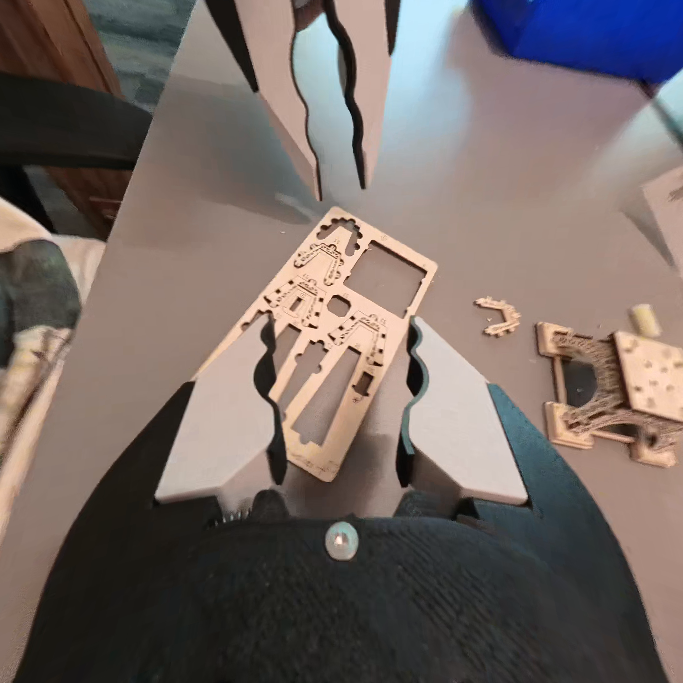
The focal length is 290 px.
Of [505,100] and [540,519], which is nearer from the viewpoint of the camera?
[540,519]

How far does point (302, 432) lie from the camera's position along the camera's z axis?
15.6 cm

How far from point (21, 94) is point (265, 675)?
415 millimetres

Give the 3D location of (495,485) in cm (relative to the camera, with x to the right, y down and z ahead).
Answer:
(3.4, 3.1, 6.2)

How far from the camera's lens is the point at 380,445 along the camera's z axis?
0.16 m

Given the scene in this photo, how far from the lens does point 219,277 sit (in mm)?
181

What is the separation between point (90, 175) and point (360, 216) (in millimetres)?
873

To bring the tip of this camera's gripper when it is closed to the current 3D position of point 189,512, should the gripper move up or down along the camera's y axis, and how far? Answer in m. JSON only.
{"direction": "down", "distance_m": 0.049}

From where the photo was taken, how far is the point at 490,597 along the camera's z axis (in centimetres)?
4.3

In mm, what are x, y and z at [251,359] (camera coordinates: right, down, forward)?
(-31, 6, 99)

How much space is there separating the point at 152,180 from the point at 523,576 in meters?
0.27

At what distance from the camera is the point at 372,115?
0.17 meters

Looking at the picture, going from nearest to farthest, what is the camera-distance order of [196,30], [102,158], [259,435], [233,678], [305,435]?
[233,678], [259,435], [305,435], [102,158], [196,30]

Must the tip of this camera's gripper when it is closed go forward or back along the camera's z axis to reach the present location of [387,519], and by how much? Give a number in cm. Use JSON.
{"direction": "back", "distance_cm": 10.0}

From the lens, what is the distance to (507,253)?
0.770 feet

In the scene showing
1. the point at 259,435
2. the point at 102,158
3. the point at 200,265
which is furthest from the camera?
the point at 102,158

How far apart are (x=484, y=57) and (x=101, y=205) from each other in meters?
0.96

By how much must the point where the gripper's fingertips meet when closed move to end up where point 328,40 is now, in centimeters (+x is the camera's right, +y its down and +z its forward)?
(-1.4, -30.9, 15.5)

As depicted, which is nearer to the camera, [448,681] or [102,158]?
[448,681]

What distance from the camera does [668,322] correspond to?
23.6 cm

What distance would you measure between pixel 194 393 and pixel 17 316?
0.18 metres

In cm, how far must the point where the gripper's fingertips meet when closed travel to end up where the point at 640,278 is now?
28.2

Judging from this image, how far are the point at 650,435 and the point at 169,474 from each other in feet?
0.87

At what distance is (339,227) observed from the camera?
0.697 feet

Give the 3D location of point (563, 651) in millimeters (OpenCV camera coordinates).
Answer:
(30, 42, 39)

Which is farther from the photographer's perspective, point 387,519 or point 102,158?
point 102,158

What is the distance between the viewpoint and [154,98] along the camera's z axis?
1.25 metres
